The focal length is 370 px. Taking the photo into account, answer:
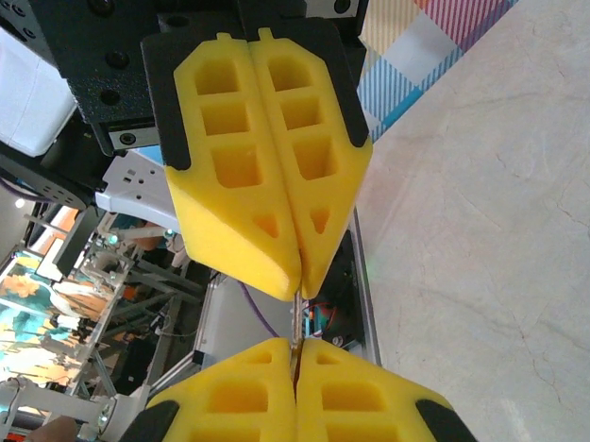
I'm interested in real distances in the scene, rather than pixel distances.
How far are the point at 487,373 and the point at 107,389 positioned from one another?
123.81 inches

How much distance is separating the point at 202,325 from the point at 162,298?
2777 millimetres

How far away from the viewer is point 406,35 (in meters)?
0.602

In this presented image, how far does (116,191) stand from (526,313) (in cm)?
41.0

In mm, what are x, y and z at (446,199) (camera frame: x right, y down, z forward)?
(182, -26, 448)

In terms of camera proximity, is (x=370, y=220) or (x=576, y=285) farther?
(x=370, y=220)

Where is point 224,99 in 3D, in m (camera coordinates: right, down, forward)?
(-0.017, -0.028, 0.086)

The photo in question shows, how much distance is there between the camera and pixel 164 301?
355.2 centimetres

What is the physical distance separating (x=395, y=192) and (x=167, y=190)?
315 mm

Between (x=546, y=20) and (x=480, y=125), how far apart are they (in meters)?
0.147

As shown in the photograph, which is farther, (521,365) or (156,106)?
(521,365)

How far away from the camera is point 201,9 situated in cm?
10.3

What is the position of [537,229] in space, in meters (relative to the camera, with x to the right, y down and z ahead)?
(0.218, 0.007, 0.334)

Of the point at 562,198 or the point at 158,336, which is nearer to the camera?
the point at 562,198

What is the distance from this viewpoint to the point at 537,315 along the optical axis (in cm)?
29.9

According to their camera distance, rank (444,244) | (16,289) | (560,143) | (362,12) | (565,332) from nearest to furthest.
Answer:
(362,12) < (565,332) < (560,143) < (444,244) < (16,289)

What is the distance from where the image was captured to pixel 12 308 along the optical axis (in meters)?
3.329

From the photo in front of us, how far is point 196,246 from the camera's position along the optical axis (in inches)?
3.69

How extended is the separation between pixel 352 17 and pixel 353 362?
0.116 m

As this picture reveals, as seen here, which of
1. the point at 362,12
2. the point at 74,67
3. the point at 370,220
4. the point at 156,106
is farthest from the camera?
the point at 370,220

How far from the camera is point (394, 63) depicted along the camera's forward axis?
632 mm

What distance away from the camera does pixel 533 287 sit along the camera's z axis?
12.32 inches

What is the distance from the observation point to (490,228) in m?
0.377
